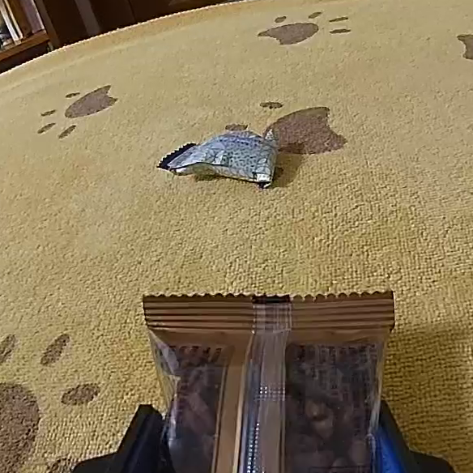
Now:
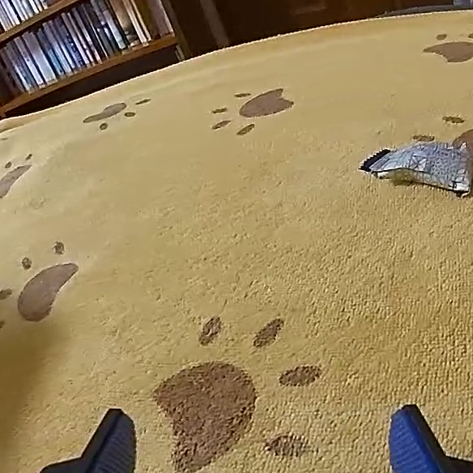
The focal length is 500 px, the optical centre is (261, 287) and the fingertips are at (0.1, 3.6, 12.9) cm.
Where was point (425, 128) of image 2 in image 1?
[241, 116]
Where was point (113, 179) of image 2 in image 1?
out of view
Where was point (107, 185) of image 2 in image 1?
out of view
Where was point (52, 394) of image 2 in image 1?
out of view
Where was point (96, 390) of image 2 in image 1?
out of view
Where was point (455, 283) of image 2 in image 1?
[243, 284]
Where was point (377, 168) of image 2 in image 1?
[175, 165]
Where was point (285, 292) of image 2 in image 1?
[75, 305]
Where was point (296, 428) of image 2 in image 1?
[73, 451]
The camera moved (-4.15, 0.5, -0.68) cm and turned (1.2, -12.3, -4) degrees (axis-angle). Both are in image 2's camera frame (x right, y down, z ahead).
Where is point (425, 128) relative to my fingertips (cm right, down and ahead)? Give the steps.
Match in image 1: (241, 116)
Lens distortion: too large to triangulate
Depth ≈ 25.3 cm
Right of the camera ≈ 9.0 cm
Down from the camera ≈ -8.7 cm
Offset = (right, down, depth) - fingertips = (9.0, -8.7, 25.3) - (0.1, 3.6, 12.9) = (8.9, -12.3, 12.4) cm
Would the fingertips close on that exact spot? no
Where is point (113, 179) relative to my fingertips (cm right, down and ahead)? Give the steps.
Match in image 1: out of view, so can't triangulate
Depth ≈ 32.7 cm
Right of the camera ≈ -10.2 cm
Down from the camera ≈ -7.4 cm
Offset = (right, down, depth) - fingertips = (-10.2, -7.4, 32.7) - (0.1, 3.6, 12.9) = (-10.3, -11.0, 19.8) cm
Would the fingertips close on that exact spot? no
